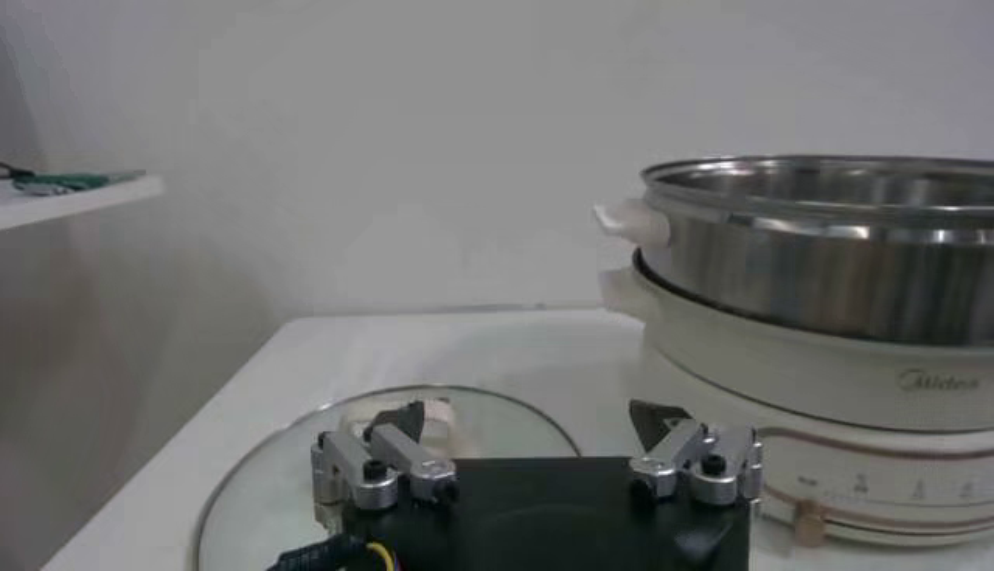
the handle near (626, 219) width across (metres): 0.048
